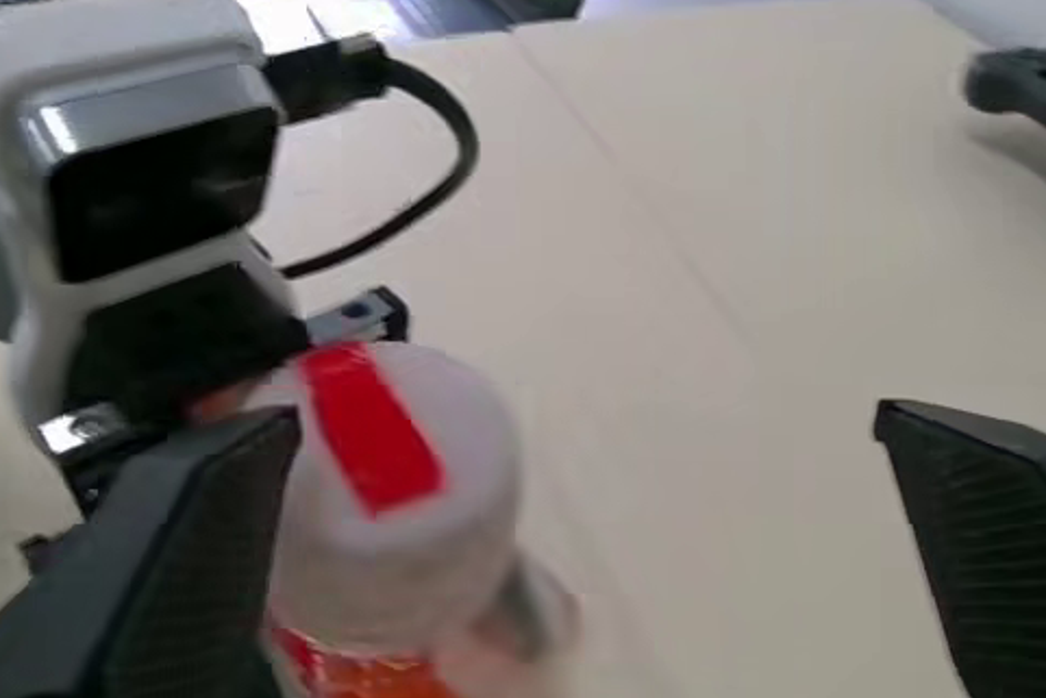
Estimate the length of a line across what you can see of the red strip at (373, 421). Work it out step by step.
True size ≈ 1.3 cm
Opposite edges: (331, 449), (400, 404)
Size in the image = √((400 − 331)² + (449 − 404)²) = 82 px
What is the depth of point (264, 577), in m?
0.089
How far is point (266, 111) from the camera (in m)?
0.142
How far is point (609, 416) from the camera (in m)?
0.371
